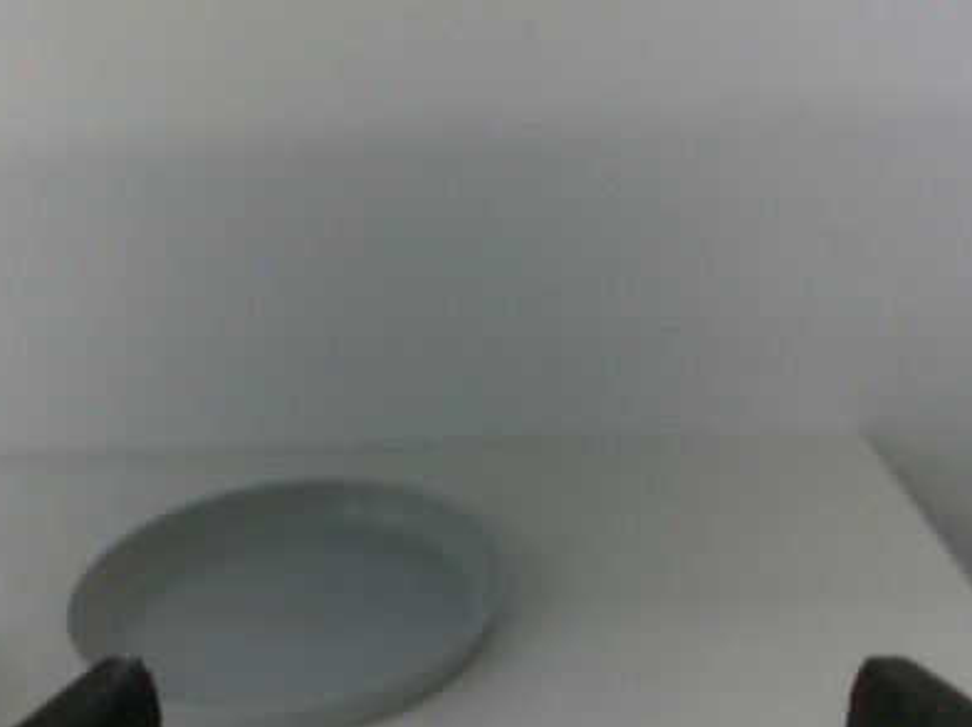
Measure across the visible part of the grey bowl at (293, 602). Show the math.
Actual span ≈ 18.4 cm
Edge pixels: (68, 609), (503, 609)
Span in pixels = 503 − 68 = 435 px
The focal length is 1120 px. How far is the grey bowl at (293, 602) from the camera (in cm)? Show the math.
Distance = focal length × actual span ÷ span in pixels = 1120 × 18.4 ÷ 435 = 47.4 cm
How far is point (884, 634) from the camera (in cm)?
47.1
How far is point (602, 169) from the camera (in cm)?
60.0
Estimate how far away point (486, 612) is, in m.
0.467
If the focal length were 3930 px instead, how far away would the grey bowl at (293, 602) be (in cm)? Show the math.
Distance = focal length × actual span ÷ span in pixels = 3930 × 18.4 ÷ 435 = 166.2 cm
